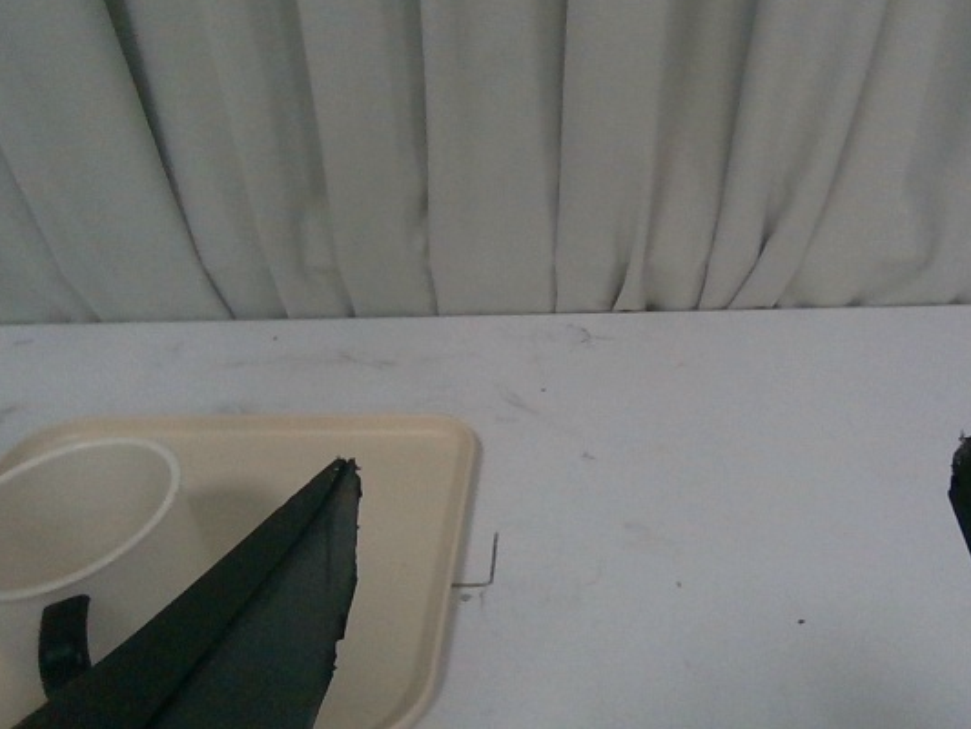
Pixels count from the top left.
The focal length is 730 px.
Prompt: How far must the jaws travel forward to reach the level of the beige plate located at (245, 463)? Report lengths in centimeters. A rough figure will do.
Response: 28

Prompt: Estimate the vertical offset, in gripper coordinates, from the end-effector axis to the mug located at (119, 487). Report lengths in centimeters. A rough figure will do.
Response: 20 down

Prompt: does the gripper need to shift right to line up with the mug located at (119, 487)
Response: No

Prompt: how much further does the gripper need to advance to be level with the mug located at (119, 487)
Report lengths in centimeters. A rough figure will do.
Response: 19

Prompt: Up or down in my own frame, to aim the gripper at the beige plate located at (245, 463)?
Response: down

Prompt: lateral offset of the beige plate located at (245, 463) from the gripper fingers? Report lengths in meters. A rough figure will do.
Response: 0.22 to the left

